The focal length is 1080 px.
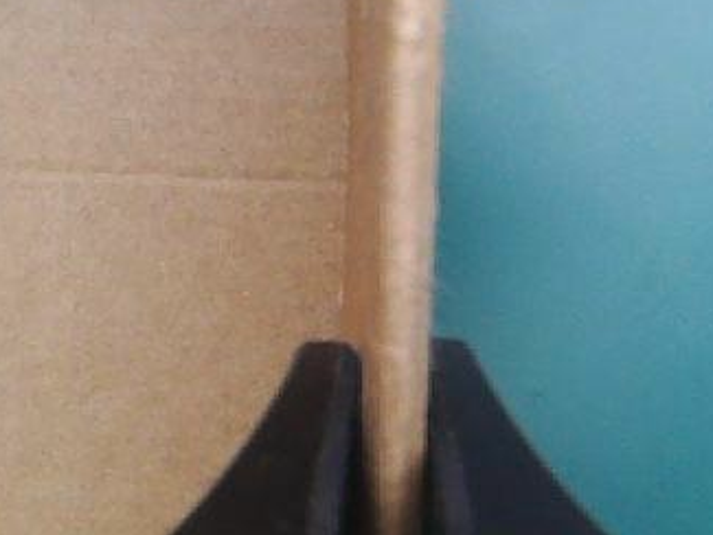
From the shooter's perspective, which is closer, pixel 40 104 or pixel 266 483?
pixel 266 483

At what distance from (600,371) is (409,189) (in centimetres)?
14.4

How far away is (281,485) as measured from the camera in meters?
0.090

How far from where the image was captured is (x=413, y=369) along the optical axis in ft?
0.315

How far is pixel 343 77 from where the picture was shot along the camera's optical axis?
18.1 cm

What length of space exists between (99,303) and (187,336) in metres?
0.016

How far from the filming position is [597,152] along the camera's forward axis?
215 millimetres

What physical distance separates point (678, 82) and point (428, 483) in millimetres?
140

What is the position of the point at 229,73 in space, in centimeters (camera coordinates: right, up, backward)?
(-2.2, 3.3, -18.1)

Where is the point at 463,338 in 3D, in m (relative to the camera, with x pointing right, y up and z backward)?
(0.022, -0.014, -0.223)

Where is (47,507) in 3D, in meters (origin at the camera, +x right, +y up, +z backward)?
(-0.055, -0.042, -0.203)

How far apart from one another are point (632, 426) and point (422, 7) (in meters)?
0.159

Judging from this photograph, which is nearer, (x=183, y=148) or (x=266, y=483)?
(x=266, y=483)

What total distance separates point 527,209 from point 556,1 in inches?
1.65

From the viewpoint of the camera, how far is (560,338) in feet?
0.733

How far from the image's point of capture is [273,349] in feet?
0.638

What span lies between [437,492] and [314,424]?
0.044ft

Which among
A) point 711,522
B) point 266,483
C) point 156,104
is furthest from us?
point 711,522

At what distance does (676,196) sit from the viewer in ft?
0.713

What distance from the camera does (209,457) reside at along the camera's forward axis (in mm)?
200

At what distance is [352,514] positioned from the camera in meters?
0.101

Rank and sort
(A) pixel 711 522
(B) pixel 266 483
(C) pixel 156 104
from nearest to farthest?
1. (B) pixel 266 483
2. (C) pixel 156 104
3. (A) pixel 711 522
